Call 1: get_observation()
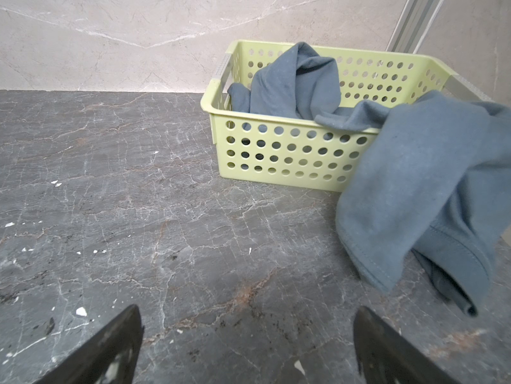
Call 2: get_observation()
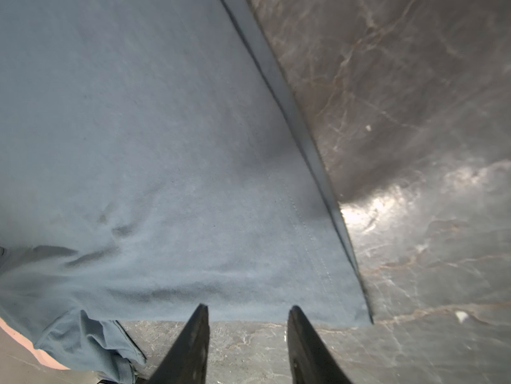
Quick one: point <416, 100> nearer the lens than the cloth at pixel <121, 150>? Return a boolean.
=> true
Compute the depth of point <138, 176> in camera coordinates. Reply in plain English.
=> From the viewpoint of this photo, point <138, 176> is 15.7 cm away.
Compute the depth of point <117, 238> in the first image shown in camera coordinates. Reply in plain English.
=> The depth of point <117, 238> in the first image shown is 19.7 cm.
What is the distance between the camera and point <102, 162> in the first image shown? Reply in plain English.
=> The image puts point <102, 162> in the first image shown at a depth of 25.9 cm.
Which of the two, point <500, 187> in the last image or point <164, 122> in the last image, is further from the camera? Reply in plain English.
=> Of point <500, 187> in the last image and point <164, 122> in the last image, the one sitting further away is point <164, 122> in the last image.
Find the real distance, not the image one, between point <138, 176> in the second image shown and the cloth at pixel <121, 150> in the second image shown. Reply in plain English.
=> The straight-line distance between point <138, 176> in the second image shown and the cloth at pixel <121, 150> in the second image shown is 2.1 cm.
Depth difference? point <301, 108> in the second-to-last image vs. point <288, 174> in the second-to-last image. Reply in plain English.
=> Compared with point <288, 174> in the second-to-last image, point <301, 108> in the second-to-last image is farther from the lens by 8.3 cm.
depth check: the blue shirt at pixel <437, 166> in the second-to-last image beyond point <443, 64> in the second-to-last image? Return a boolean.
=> false
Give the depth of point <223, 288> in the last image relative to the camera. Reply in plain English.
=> Point <223, 288> in the last image is at a depth of 18.3 cm.
